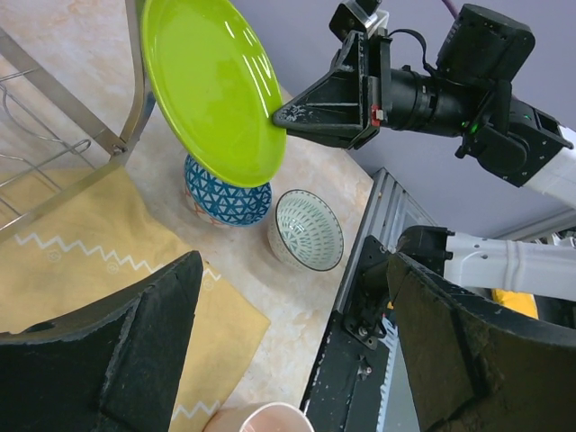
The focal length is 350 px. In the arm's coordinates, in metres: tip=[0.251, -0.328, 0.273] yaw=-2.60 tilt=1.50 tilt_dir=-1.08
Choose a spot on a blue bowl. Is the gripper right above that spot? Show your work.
Blue bowl: at (235, 206)
Where the gripper would land: (140, 368)
Offset right in the picture ≈ 0.067 m
Offset up in the picture ≈ 0.204 m
Picture right, in the arm's axes = (cos(yaw), sin(yaw)) = (cos(-2.60), sin(-2.60)) = (-0.857, -0.516)
Picture up, in the arm's axes = (-sin(yaw), cos(yaw)) = (0.516, -0.857)
Move = offset right × picture right + offset up × picture up = 0.067 × (-0.857, -0.516) + 0.204 × (0.516, -0.857) = (0.048, -0.209) m
Goal = tip + move = (0.251, -0.328) + (0.048, -0.209) = (0.299, -0.537) m
Length of the move = √(0.048² + (-0.209)²) = 0.214 m
Lined up (within 0.02 m)? 0.214 ≥ 0.02, so no
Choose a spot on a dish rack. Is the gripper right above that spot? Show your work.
Dish rack: at (50, 150)
Where the gripper would land: (140, 368)
Offset right in the picture ≈ -0.142 m
Offset up in the picture ≈ 0.191 m
Picture right, in the arm's axes = (cos(yaw), sin(yaw)) = (cos(-2.60), sin(-2.60)) = (-0.857, -0.516)
Picture up, in the arm's axes = (-sin(yaw), cos(yaw)) = (0.516, -0.857)
Move = offset right × picture right + offset up × picture up = -0.142 × (-0.857, -0.516) + 0.191 × (0.516, -0.857) = (0.220, -0.090) m
Goal = tip + move = (0.251, -0.328) + (0.220, -0.090) = (0.471, -0.418) m
Length of the move = √(0.220² + (-0.090)²) = 0.238 m
Lined up (within 0.02 m)? 0.238 ≥ 0.02, so no
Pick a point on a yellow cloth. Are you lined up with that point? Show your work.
Yellow cloth: at (99, 243)
Where the gripper would land: (140, 368)
Offset right in the picture ≈ -0.069 m
Offset up in the picture ≈ 0.096 m
Picture right, in the arm's axes = (cos(yaw), sin(yaw)) = (cos(-2.60), sin(-2.60)) = (-0.857, -0.516)
Picture up, in the arm's axes = (-sin(yaw), cos(yaw)) = (0.516, -0.857)
Move = offset right × picture right + offset up × picture up = -0.069 × (-0.857, -0.516) + 0.096 × (0.516, -0.857) = (0.109, -0.047) m
Goal = tip + move = (0.251, -0.328) + (0.109, -0.047) = (0.360, -0.375) m
Length of the move = √(0.109² + (-0.047)²) = 0.119 m
Lined up (within 0.02 m)? 0.119 ≥ 0.02, so no
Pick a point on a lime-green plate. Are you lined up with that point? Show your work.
Lime-green plate: at (212, 78)
Where the gripper would land: (140, 368)
Offset right in the picture ≈ -0.039 m (as if seen from straight overhead; perspective puts the point's pixel right of the landing spot)
Offset up in the picture ≈ 0.170 m
Picture right, in the arm's axes = (cos(yaw), sin(yaw)) = (cos(-2.60), sin(-2.60)) = (-0.857, -0.516)
Picture up, in the arm's axes = (-sin(yaw), cos(yaw)) = (0.516, -0.857)
Move = offset right × picture right + offset up × picture up = -0.039 × (-0.857, -0.516) + 0.170 × (0.516, -0.857) = (0.121, -0.126) m
Goal = tip + move = (0.251, -0.328) + (0.121, -0.126) = (0.372, -0.454) m
Length of the move = √(0.121² + (-0.126)²) = 0.175 m
Lined up (within 0.02 m)? 0.175 ≥ 0.02, so no
